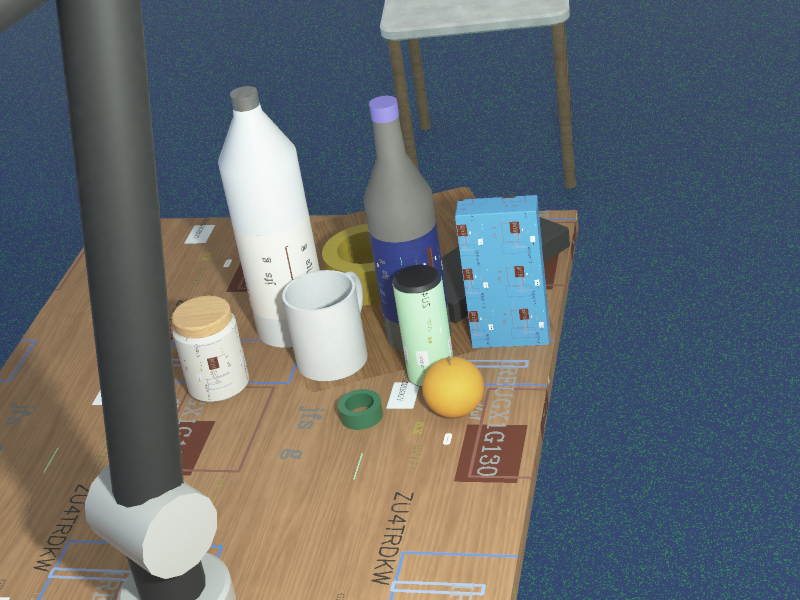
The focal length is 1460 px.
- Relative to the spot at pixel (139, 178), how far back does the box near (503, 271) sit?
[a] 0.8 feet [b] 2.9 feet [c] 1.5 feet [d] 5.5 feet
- [c] 1.5 feet
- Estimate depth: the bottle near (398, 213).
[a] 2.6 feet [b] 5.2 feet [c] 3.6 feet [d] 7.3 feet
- [b] 5.2 feet
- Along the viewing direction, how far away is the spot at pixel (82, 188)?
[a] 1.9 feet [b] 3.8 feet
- [b] 3.8 feet
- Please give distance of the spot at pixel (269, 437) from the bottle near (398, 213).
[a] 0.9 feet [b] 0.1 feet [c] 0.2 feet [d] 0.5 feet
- [a] 0.9 feet
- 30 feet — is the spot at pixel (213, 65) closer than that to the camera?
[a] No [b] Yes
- [b] Yes
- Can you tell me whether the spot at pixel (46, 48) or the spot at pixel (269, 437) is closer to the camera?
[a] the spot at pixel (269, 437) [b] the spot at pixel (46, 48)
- [a] the spot at pixel (269, 437)
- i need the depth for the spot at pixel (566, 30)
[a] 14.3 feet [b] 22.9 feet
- [a] 14.3 feet
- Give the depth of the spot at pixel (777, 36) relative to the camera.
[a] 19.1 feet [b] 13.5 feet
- [b] 13.5 feet
